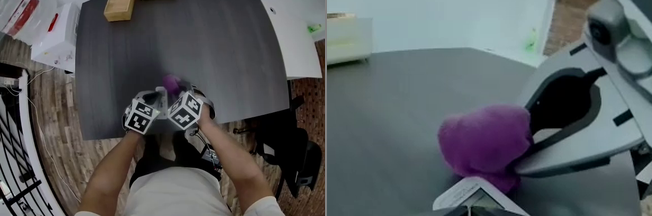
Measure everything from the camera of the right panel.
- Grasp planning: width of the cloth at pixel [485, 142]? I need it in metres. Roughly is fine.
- approx. 0.06 m
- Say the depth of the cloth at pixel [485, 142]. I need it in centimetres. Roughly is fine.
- approx. 11 cm
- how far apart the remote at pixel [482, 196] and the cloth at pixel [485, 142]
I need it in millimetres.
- approx. 47 mm
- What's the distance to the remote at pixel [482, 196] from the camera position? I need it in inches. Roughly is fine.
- approx. 5 in
